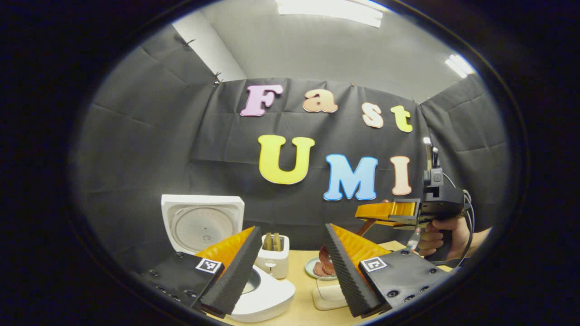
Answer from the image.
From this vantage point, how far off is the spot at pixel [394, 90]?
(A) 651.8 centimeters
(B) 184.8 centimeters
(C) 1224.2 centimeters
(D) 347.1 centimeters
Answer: B
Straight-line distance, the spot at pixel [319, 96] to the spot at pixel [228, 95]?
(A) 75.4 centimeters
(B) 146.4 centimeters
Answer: A
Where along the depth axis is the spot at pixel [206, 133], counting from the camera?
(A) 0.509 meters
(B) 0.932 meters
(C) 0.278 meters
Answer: B
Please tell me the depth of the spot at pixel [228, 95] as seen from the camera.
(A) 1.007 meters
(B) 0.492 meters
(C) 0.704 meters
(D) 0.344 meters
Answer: A
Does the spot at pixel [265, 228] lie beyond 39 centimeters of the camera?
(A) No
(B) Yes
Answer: B
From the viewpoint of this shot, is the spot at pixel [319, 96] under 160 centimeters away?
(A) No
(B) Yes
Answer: B
